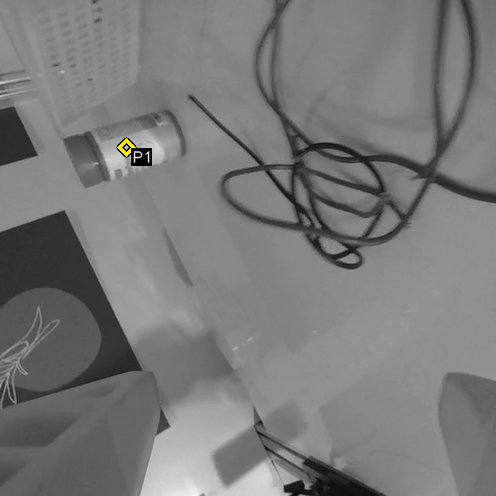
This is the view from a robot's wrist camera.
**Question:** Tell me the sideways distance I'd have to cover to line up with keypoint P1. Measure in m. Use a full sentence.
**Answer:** The TCP must translate sideways to align with keypoint P1, by 0.171 meters left.

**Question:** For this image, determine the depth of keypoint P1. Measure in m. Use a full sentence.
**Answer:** Along the camera's viewing axis, keypoint P1 is 0.399 meters out.

